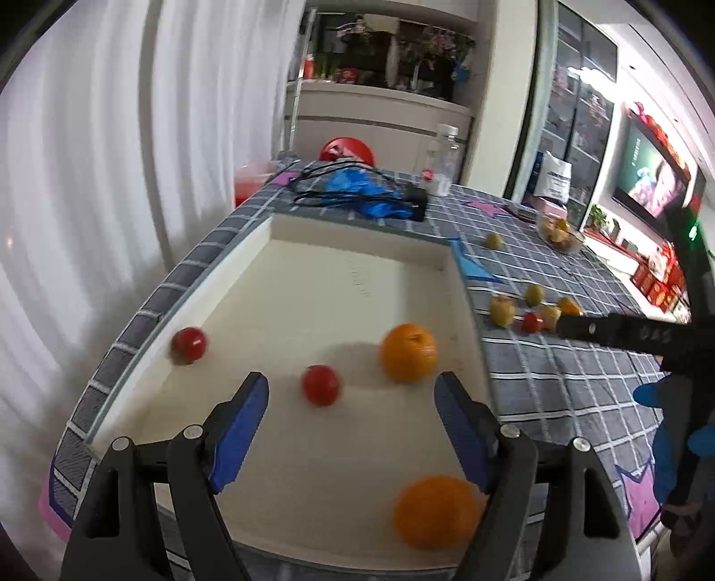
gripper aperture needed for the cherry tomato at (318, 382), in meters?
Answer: I'd estimate 0.022 m.
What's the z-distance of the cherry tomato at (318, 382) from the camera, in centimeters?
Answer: Estimated at 14.8 cm.
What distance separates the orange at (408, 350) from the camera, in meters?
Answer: About 0.162 m from the camera.
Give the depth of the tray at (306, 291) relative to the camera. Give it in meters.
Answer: Around 0.239 m.
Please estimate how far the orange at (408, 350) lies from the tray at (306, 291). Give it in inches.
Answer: roughly 4.5 in
